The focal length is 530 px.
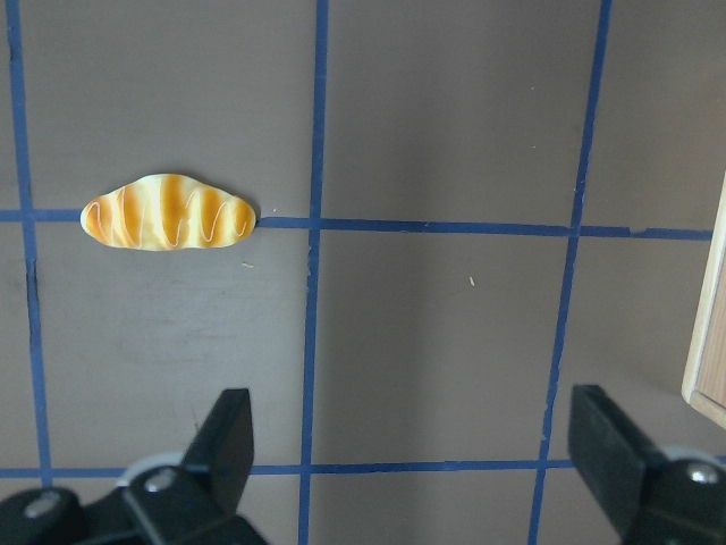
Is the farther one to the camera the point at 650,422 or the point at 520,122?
the point at 650,422

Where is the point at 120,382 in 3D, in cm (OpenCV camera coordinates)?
(-22.7, 10.0, 47.7)

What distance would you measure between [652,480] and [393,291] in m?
0.383

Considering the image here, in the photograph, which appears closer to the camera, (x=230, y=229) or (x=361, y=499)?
(x=230, y=229)

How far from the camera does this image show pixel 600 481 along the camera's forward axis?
12.5 cm

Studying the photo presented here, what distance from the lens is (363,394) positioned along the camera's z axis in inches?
19.83

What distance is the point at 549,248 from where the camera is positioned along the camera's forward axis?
490mm

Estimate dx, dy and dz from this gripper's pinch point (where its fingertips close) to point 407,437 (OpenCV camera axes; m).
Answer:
(0.023, 0.124, 0.359)

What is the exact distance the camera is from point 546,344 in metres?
0.511

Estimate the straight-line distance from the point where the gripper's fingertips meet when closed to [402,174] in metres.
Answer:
0.327

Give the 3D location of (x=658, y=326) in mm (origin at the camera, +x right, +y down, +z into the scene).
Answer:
(280, 55, 519)

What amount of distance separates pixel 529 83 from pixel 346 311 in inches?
10.06

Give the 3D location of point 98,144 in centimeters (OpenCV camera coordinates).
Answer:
(-22.4, -10.3, 43.2)

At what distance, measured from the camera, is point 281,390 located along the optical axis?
0.495 m

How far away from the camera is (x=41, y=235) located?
17.45 inches

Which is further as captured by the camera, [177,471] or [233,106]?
[233,106]

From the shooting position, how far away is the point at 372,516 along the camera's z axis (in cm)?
53.3

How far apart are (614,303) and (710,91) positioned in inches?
8.19

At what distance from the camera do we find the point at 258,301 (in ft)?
1.556

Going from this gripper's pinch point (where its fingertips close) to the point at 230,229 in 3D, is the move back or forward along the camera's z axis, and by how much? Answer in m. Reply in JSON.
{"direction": "forward", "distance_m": 0.273}

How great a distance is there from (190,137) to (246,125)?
0.048 metres

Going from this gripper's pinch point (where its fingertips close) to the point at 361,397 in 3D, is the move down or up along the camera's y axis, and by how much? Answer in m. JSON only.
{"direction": "down", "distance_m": 0.082}

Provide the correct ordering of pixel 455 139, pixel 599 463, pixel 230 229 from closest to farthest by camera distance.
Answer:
pixel 599 463 → pixel 230 229 → pixel 455 139

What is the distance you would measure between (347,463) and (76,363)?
26.5cm

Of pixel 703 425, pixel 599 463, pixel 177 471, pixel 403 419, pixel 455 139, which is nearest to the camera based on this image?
pixel 177 471

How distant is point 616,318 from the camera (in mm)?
513

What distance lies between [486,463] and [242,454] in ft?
1.481
